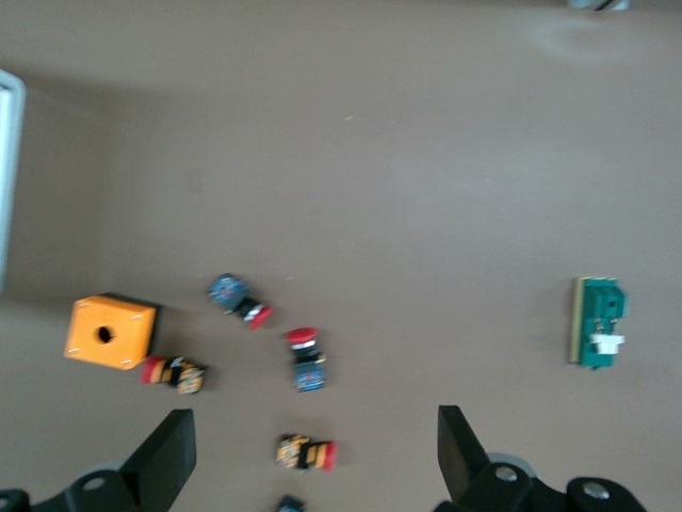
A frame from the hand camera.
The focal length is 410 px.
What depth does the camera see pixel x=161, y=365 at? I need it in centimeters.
53.3
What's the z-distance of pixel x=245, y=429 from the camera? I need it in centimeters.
56.6
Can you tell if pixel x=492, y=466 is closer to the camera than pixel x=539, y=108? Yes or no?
yes
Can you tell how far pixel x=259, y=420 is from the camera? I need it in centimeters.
56.6
